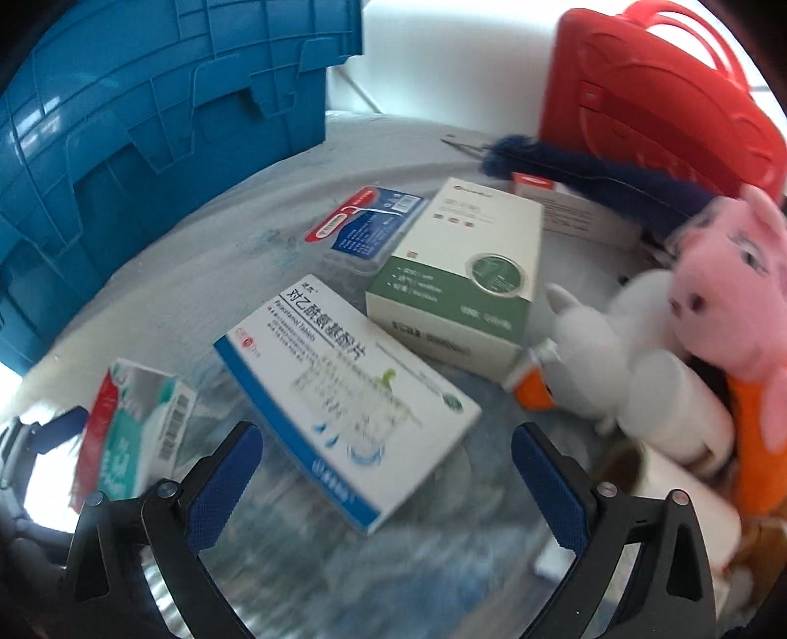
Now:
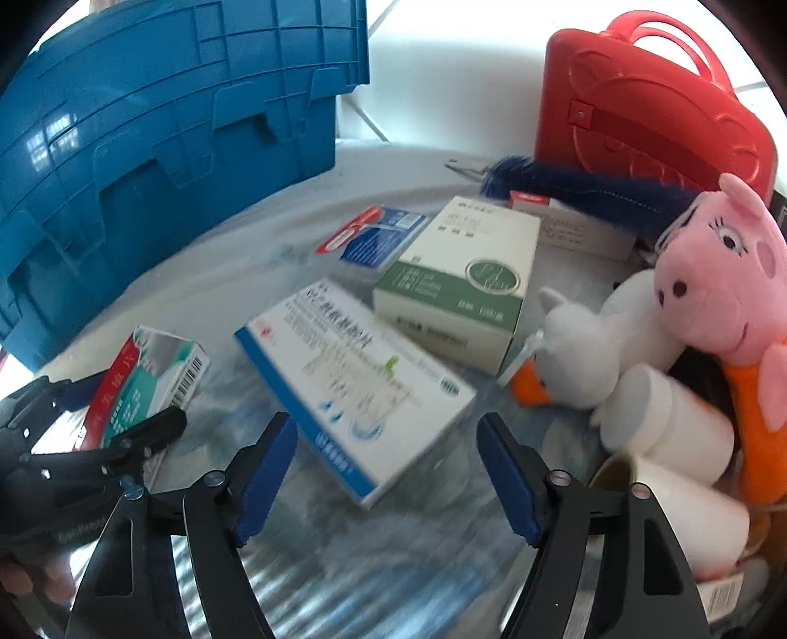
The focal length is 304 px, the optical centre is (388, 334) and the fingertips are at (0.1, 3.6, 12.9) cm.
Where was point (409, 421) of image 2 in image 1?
[412, 441]
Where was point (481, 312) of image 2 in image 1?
[485, 319]
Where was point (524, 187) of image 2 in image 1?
[528, 168]
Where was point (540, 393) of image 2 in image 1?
[545, 399]
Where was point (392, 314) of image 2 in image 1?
[387, 318]
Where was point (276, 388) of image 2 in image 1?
[263, 409]
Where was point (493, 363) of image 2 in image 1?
[496, 370]
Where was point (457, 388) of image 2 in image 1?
[460, 402]
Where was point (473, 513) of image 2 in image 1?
[474, 523]
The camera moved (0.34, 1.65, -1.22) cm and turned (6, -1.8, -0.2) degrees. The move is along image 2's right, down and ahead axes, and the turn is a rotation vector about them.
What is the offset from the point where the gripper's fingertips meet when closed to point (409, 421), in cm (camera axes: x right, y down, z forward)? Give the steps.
In image 1: (412, 441)
Lens distortion: small
Without the rotation = (412, 441) rotated by (-6, 1.8, 0.2) degrees = (422, 479)
Parallax in y = 479 - 421 = 58 px
Pixels from centre = 479 - 334 = 145 px
Depth = (focal length * move down - pixels from centre * move ahead) / parallax = (304 * 1.65 - 145 * (-1.22)) / 58 = (501.6 - (-176.9)) / 58 = 678.5 / 58 = 11.7 cm
Right of the camera = (x - centre x) * depth / focal length = (409 - 388) * 11.7 / 304 = 0.8 cm
Down from the camera = (y - centre y) * depth / focal length = (421 - 334) * 11.7 / 304 = 3.3 cm
Offset = (right, down, depth) - fingertips = (0.8, 3.3, 11.7) - (0.1, 3.6, 12.9) = (0.7, -0.3, -1.2) cm
Is that point where the fingertips would close? yes
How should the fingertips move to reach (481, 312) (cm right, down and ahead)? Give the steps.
In image 1: (485, 319)
Lens distortion: small
Without the rotation = (485, 319) rotated by (-6, 1.8, 0.2) degrees = (496, 351)
Parallax in y = 351 - 312 = 39 px
Pixels from centre = 351 - 334 = 17 px
Depth = (focal length * move down - pixels from centre * move ahead) / parallax = (304 * 1.65 - 17 * (-1.22)) / 39 = (501.6 - (-20.74)) / 39 = 522.34 / 39 = 13.4 cm
Right of the camera = (x - centre x) * depth / focal length = (481 - 388) * 13.4 / 304 = 4.1 cm
Down from the camera = (y - centre y) * depth / focal length = (312 - 334) * 13.4 / 304 = -1.0 cm
Offset = (right, down, depth) - fingertips = (4.1, -1.0, 13.4) - (0.1, 3.6, 12.9) = (4.0, -4.6, 0.5) cm
Is that point where the fingertips would close? no
